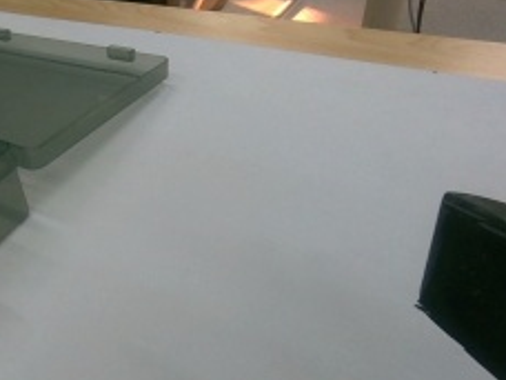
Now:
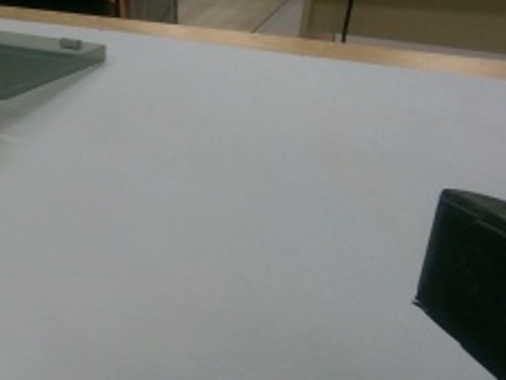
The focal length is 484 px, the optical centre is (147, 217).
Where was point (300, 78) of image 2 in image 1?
[441, 113]
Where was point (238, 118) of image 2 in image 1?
[364, 189]
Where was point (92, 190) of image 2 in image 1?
[166, 328]
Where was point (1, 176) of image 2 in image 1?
[36, 294]
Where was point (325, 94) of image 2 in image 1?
[485, 143]
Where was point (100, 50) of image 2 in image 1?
[162, 66]
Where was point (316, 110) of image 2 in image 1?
[479, 173]
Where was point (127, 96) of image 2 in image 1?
[201, 145]
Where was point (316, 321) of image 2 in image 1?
out of view
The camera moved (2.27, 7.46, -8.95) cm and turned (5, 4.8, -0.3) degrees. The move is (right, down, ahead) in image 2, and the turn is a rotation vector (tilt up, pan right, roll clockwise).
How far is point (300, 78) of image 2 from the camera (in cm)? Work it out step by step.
Same point in image 1: (441, 113)
Lens distortion: small
Corrected for the turn = (441, 113) rotated by (-5, -4.8, 0.3) degrees = (385, 161)
Shift in x = 385 − 300 = 85 px
Pixels from centre = 385 − 147 = 238 px
Depth = (focal length × move right − pixels from centre × move ahead) / shift = (484 × 2.27 − 238 × (-8.95)) / 85 = (1098.68 − (-2130.1)) / 85 = 3228.78 / 85 = 38.0 cm
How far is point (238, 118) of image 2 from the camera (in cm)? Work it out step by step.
Same point in image 1: (364, 189)
Lens distortion: small
Corrected for the turn = (364, 189) rotated by (-5, -4.8, 0.3) degrees = (317, 233)
Shift in y = 233 − 118 = 115 px
Pixels from centre = 233 − 217 = 16 px
Depth = (focal length × move down − pixels from centre × move ahead) / shift = (484 × 7.46 − 16 × (-8.95)) / 115 = (3610.64 − (-143.2)) / 115 = 3753.84 / 115 = 32.6 cm
